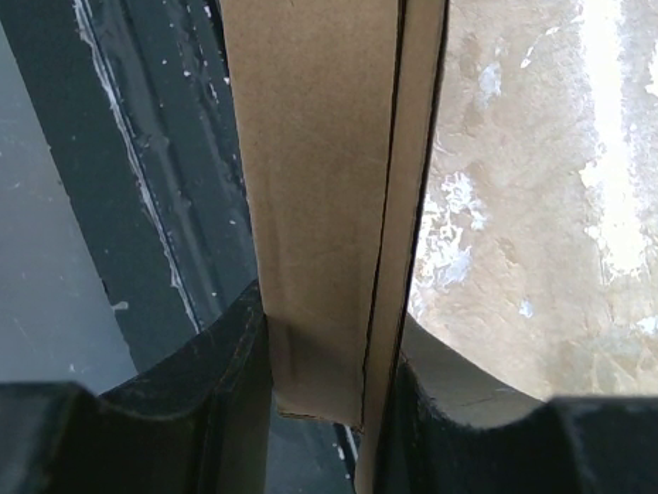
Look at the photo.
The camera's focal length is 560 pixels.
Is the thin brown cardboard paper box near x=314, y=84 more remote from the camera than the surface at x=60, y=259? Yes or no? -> no
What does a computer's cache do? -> A cache keeps often-used data close at hand so it can be reached faster.
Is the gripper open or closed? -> The gripper looks closed on something, with its fingers not fully together.
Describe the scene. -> A brown cardboard piece, like a flat box, runs down the middle of the view between two dark gripper fingers. Behind it, on the right, is a shiny, worn beige surface with pale patches. On the left are a dark strip with scuffed edges and a plain grey area.
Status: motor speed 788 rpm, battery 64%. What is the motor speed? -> The motor speed is 788 rpm.
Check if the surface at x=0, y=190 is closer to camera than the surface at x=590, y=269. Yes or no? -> no
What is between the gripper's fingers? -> A brown cardboard piece is between the gripper's fingers.
